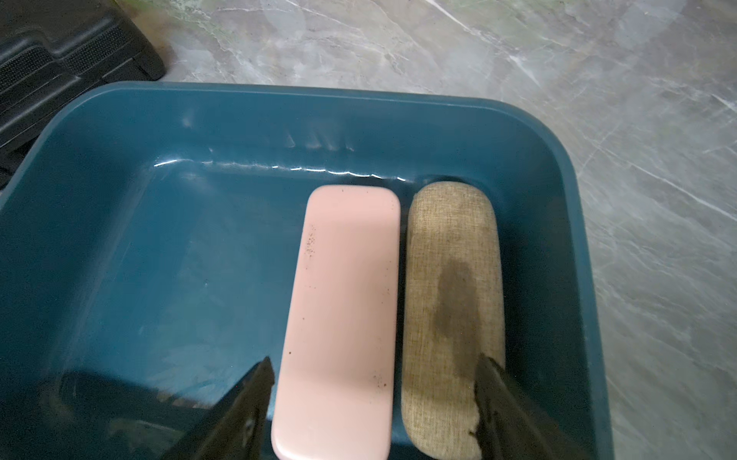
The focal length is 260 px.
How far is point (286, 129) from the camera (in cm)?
20.1
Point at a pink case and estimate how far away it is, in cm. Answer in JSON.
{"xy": [336, 374], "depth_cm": 15.4}
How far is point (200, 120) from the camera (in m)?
0.206
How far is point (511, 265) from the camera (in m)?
0.183
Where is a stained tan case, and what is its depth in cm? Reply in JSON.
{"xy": [454, 301], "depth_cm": 15.7}
